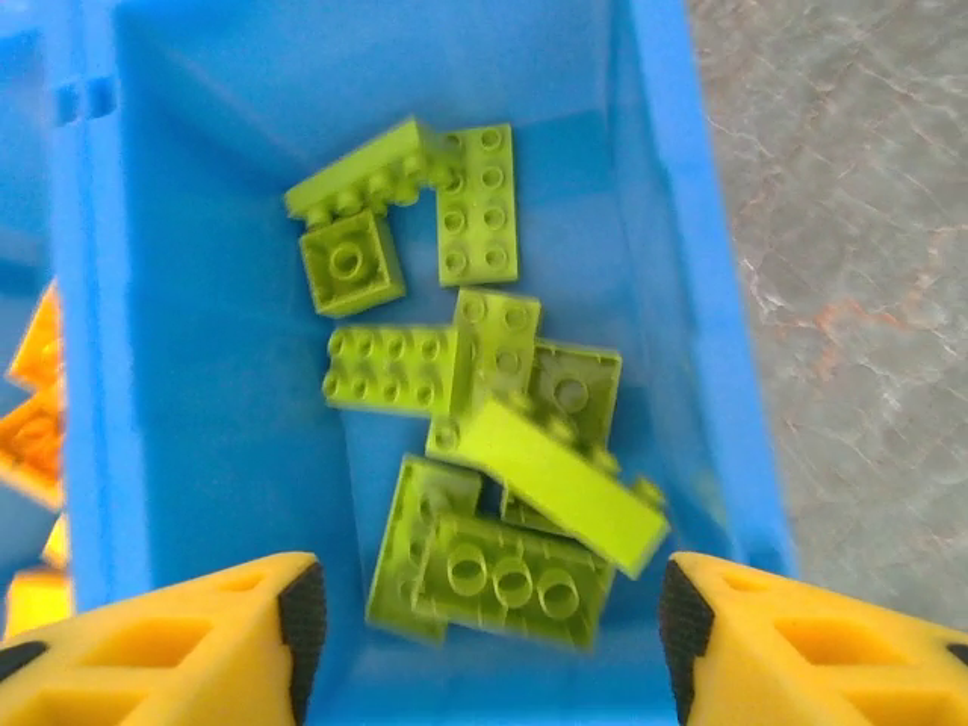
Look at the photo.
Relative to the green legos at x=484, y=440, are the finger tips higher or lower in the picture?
Lower

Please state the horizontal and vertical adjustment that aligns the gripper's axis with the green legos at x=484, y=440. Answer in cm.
Left 0.2 centimeters, down 2.8 centimeters

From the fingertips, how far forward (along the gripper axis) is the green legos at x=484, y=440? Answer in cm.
About 8.1 centimeters

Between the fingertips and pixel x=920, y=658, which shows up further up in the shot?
The fingertips

